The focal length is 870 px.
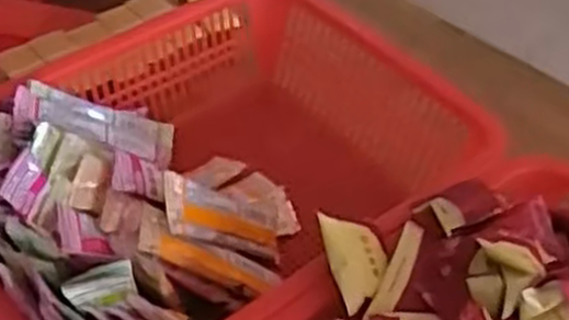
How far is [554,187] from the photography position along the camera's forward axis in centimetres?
65.0

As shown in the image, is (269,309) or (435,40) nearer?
(269,309)

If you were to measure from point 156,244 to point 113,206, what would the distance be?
50 mm

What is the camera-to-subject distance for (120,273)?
0.520m

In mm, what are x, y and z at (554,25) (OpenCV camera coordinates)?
(743, -369, 2439)

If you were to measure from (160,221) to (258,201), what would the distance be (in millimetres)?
117

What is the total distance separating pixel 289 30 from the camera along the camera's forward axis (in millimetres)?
820

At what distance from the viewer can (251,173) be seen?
2.483 ft

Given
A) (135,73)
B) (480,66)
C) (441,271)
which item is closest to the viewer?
(441,271)

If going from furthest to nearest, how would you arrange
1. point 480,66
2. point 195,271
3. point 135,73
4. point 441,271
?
point 480,66 > point 135,73 > point 195,271 > point 441,271

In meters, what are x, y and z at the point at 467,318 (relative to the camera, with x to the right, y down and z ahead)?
(0.102, 0.088, 0.484)

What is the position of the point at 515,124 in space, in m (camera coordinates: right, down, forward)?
(0.221, -0.034, 0.843)

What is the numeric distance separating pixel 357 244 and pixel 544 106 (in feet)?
1.229

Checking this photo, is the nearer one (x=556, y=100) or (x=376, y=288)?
(x=376, y=288)

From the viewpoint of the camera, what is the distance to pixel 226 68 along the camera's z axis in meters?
0.838

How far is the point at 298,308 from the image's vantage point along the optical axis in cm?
55.9

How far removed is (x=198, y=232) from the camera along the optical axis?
611mm

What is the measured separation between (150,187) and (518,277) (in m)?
0.268

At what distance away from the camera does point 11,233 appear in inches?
21.28

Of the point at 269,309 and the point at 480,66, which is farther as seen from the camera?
the point at 480,66

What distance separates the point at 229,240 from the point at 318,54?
0.826 ft

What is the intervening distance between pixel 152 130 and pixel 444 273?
324 mm

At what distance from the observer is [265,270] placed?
2.189ft
